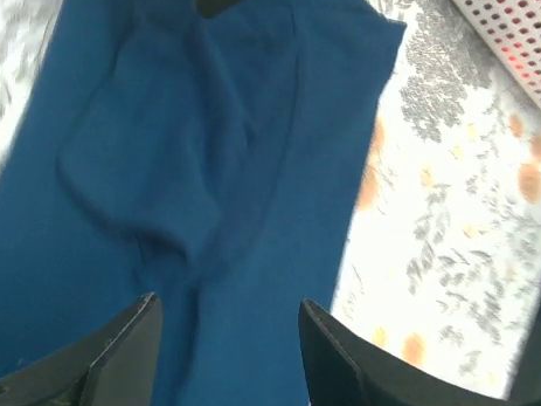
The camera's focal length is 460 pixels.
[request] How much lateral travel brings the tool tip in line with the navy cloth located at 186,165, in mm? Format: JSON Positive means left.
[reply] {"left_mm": 25}
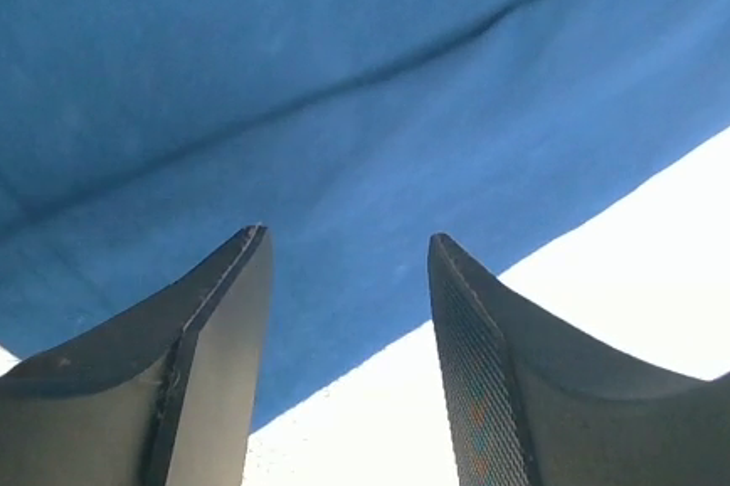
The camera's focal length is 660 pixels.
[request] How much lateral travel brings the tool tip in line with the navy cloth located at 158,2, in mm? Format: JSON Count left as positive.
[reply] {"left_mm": 42}
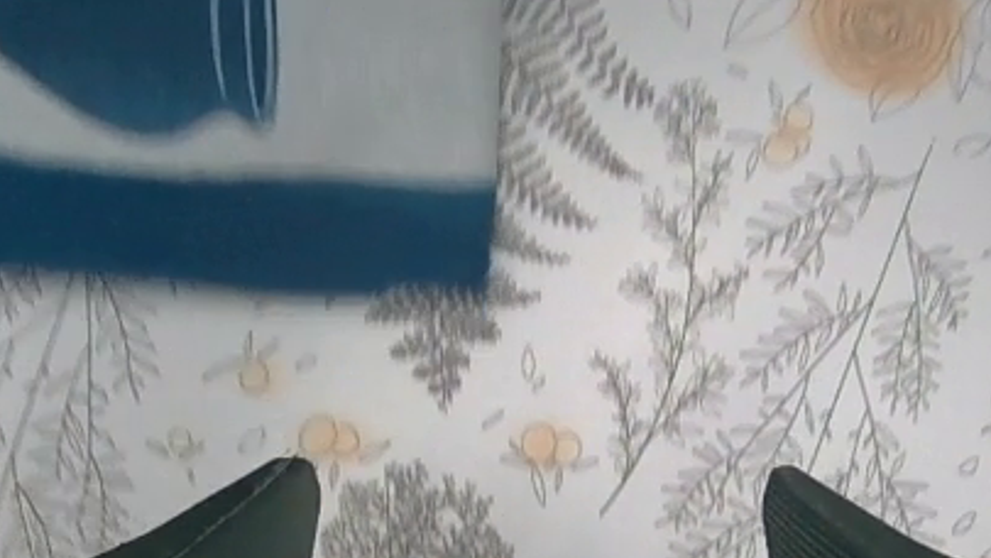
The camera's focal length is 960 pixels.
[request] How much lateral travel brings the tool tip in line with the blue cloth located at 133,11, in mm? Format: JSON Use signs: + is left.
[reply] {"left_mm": 112}
